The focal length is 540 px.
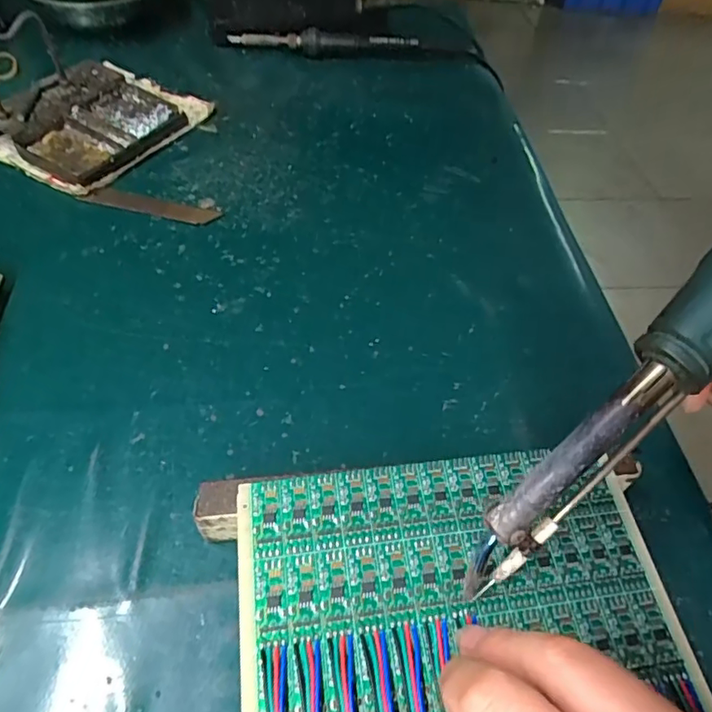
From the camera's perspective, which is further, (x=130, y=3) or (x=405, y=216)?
(x=130, y=3)

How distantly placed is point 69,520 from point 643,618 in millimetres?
246

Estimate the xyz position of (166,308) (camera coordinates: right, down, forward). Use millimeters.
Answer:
(-114, -28, 331)

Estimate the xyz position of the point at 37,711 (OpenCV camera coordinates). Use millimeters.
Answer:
(-119, 133, 202)

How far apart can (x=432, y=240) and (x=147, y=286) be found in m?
0.191

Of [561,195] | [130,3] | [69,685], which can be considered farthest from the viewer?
[561,195]

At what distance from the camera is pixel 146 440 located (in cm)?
27.7

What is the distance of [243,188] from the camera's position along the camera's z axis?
41.2cm

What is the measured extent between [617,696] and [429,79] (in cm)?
54.6

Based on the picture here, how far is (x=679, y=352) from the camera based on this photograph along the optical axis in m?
0.178

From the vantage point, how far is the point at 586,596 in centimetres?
20.7

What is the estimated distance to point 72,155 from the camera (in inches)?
15.98

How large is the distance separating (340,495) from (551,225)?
0.286 meters

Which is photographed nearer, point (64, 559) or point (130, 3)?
point (64, 559)

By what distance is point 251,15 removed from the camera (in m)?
0.531

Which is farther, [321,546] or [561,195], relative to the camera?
[561,195]

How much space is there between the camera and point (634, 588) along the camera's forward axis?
21.0 centimetres

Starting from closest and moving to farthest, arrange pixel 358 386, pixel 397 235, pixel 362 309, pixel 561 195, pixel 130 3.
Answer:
1. pixel 358 386
2. pixel 362 309
3. pixel 397 235
4. pixel 130 3
5. pixel 561 195

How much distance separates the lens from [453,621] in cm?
19.9

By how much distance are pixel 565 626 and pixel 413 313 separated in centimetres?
19.6

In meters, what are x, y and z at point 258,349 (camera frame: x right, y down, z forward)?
(-0.056, -0.004, 0.316)

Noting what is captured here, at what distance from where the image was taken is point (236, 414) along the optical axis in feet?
0.943

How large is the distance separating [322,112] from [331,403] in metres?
0.306
